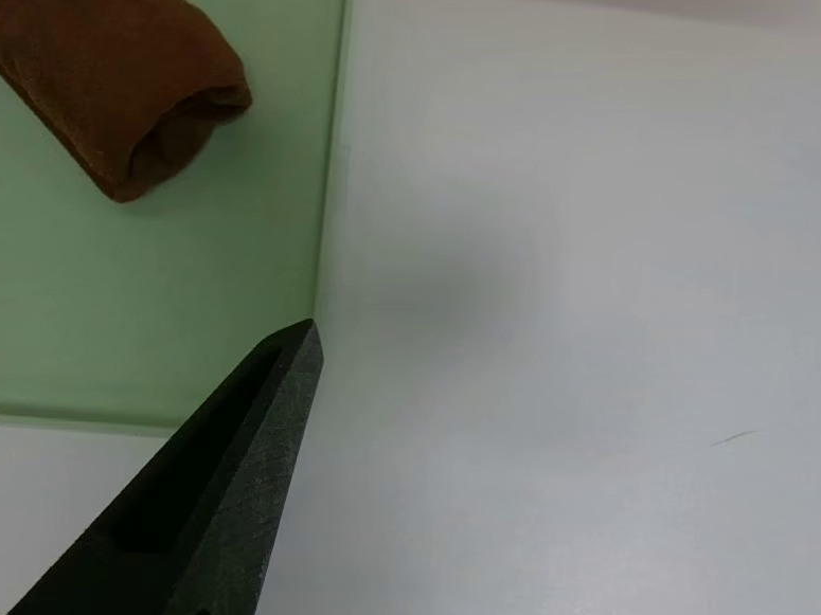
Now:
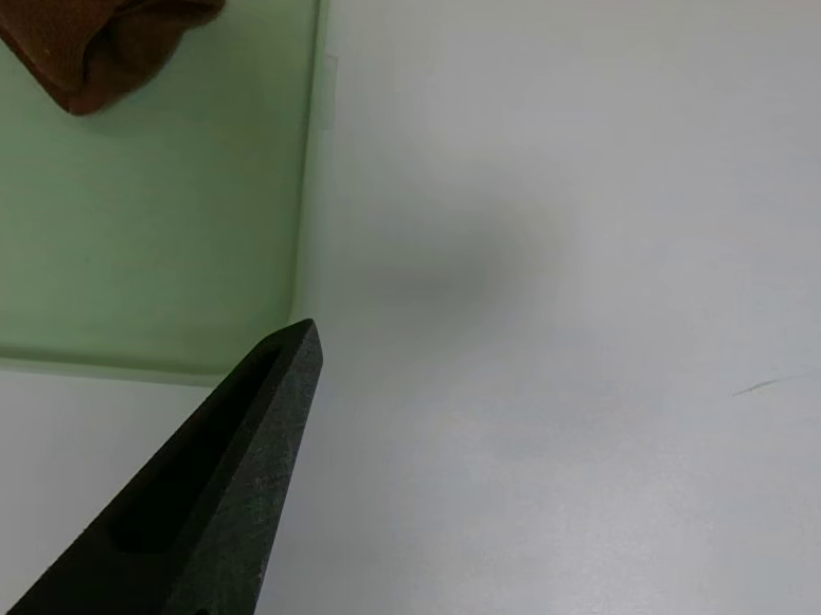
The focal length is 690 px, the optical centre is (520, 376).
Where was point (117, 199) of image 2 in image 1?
[151, 273]
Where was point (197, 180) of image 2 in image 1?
[223, 256]
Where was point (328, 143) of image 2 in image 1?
[341, 221]
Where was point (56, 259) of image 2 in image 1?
[95, 328]
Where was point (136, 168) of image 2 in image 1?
[168, 246]
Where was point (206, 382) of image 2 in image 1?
hidden
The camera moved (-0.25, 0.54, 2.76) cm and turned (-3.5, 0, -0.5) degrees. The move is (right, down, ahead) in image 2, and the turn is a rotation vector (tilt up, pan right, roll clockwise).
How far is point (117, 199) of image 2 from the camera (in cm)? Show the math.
Same point in image 1: (151, 273)
Lens distortion: small
Without the rotation = (151, 273) rotated by (3.5, 0, 0.5) degrees = (148, 226)
Shift in x = 148 - 117 = 31 px
Pixels from centre = 148 - 520 = -372 px
Depth = (focal length * move right - pixels from centre * move ahead) / shift = (690 * (-0.25) - (-372) * 2.76) / 31 = (-172.5 - (-1026.72)) / 31 = 854.22 / 31 = 27.6 cm
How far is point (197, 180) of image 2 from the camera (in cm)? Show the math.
Same point in image 1: (223, 256)
Lens distortion: small
Without the rotation = (223, 256) rotated by (3.5, 0, 0.5) degrees = (220, 209)
Shift in y = 209 - 180 = 29 px
Pixels from centre = 209 - 376 = -167 px
Depth = (focal length * move down - pixels from centre * move ahead) / shift = (690 * 0.54 - (-167) * 2.76) / 29 = (372.6 - (-460.92)) / 29 = 833.52 / 29 = 28.7 cm
